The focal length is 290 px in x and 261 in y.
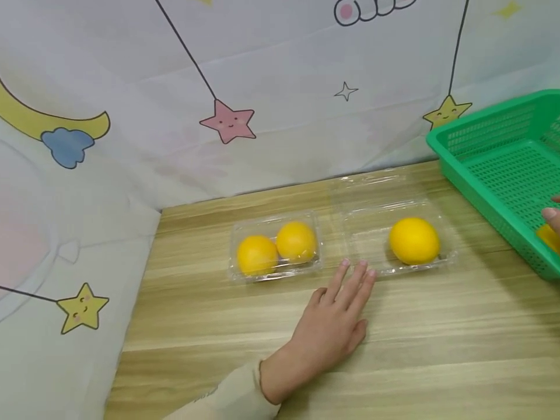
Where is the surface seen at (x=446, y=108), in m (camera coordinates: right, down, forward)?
(0.313, -0.212, 0.522)

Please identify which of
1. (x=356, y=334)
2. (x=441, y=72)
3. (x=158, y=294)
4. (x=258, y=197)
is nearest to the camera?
(x=356, y=334)

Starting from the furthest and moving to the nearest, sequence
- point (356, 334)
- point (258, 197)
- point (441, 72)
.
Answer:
point (258, 197) > point (441, 72) > point (356, 334)

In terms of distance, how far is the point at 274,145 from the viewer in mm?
577

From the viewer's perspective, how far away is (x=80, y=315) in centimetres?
48.0

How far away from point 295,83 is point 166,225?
460mm

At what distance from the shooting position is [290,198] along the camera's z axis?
63.3 centimetres

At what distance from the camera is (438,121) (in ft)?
1.779

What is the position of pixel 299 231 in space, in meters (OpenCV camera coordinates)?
(0.034, 0.043, 0.508)

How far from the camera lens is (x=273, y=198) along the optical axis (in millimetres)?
649

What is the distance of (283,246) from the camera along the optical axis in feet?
1.650

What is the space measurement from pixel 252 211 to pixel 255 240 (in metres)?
0.137

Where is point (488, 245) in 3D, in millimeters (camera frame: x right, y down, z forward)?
(349, 66, 463)

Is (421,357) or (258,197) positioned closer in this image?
(421,357)

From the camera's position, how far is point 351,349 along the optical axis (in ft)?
1.319

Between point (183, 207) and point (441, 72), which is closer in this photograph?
point (441, 72)

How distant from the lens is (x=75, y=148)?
53.9cm

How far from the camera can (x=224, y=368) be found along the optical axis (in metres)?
0.465

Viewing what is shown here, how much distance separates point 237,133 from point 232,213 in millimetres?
209

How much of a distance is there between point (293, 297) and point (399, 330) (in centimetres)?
18.1

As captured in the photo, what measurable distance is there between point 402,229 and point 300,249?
0.173m

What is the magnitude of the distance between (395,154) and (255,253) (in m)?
0.382
